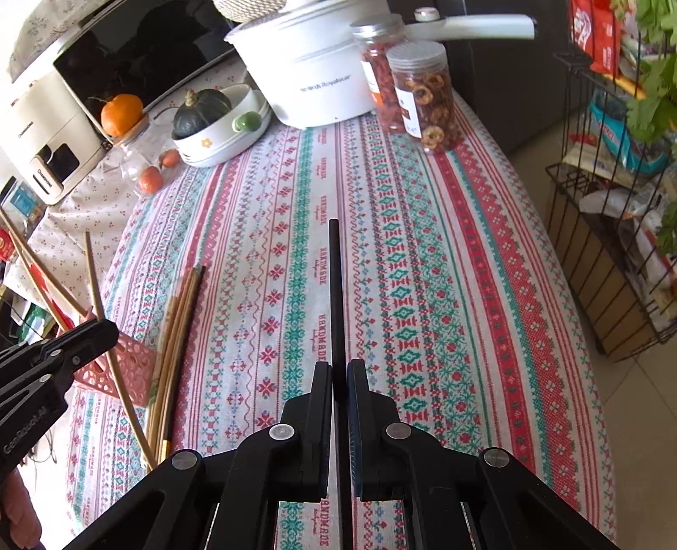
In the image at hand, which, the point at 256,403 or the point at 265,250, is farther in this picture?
the point at 265,250

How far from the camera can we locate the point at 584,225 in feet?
1.118

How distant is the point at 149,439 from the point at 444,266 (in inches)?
12.79

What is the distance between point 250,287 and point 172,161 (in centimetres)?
39.0

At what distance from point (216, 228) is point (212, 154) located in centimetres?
14.1

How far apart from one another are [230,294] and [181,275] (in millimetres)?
95

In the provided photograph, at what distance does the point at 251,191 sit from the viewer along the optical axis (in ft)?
1.280

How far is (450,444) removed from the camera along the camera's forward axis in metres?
0.179

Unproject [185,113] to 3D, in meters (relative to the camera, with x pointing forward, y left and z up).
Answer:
(0.394, 0.242, 0.267)

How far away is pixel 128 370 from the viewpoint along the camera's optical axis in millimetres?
261

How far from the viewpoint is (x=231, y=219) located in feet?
1.224

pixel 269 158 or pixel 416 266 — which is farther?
pixel 269 158

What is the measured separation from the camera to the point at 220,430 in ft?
0.777

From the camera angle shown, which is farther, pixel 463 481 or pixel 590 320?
pixel 590 320

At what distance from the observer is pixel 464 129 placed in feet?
1.083

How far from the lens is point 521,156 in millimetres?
632

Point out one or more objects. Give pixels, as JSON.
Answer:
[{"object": "black chopstick", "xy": [336, 296]}]

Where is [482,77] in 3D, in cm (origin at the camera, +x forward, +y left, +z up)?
(45.1, -26.9, 39.1)
